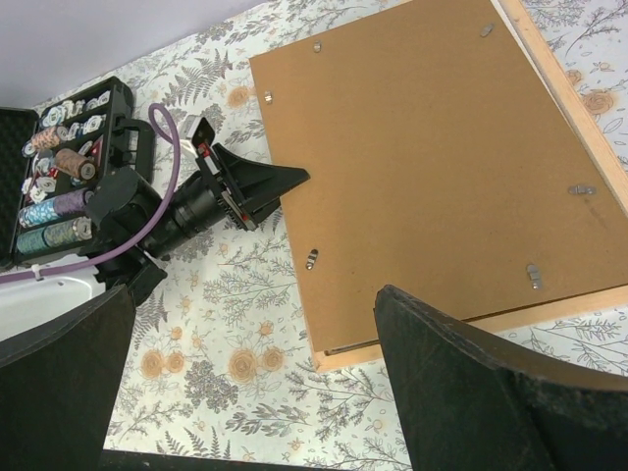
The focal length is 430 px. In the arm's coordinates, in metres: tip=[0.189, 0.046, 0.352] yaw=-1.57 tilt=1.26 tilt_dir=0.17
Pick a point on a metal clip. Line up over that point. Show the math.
Metal clip: at (533, 270)
Going straight down, the gripper lands at: (416, 357)
Offset right in the picture: about 0.118 m
Offset up in the picture: about 0.077 m
Picture right, in the arm's axes = (cos(yaw), sin(yaw)) = (cos(-1.57), sin(-1.57)) = (0.001, -1.000)
Picture up, in the arm's axes = (-sin(yaw), cos(yaw)) = (1.000, 0.001)
Move = offset right * picture right + offset up * picture up = 0.118 * (0.001, -1.000) + 0.077 * (1.000, 0.001) = (0.077, -0.118) m
Target = tip + move = (0.189, 0.046) + (0.077, -0.118) = (0.266, -0.072) m
Distance to move = sqrt(0.077^2 + (-0.118)^2) = 0.141 m
Lined up to begin with (within 0.02 m)? 0.141 >= 0.02, so no
